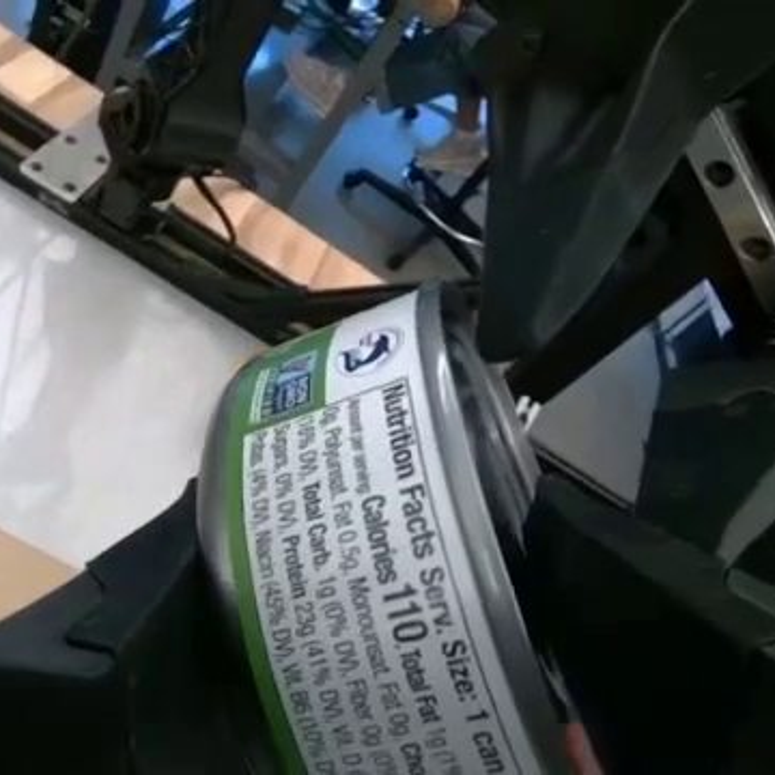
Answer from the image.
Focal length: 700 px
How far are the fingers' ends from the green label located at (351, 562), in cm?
The gap is 3.2 cm.
